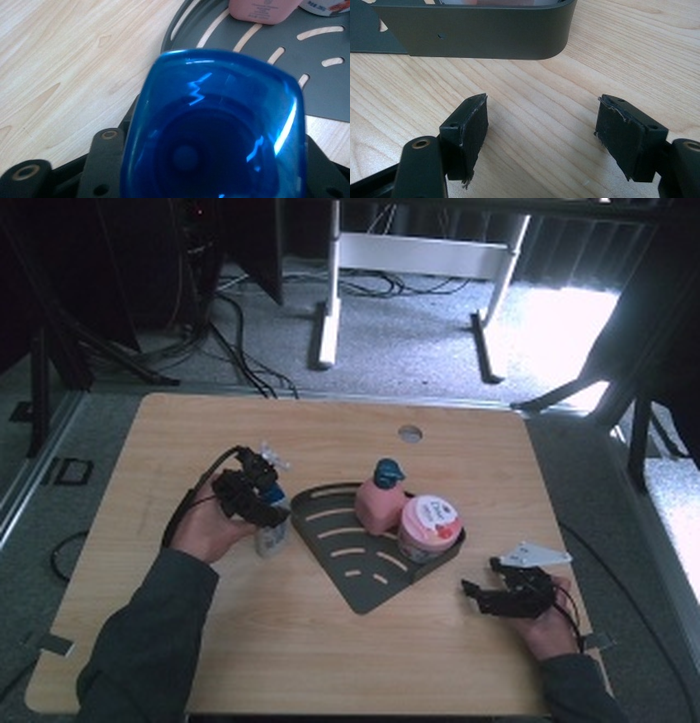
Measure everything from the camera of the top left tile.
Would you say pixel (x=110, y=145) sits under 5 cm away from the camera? no
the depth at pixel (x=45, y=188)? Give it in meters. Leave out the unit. 0.055
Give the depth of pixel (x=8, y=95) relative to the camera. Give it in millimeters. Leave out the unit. 214
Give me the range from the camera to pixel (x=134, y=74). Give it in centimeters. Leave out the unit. 21.2
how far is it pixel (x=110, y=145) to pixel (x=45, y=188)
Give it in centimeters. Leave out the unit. 2.3
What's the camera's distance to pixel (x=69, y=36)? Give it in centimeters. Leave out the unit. 22.7
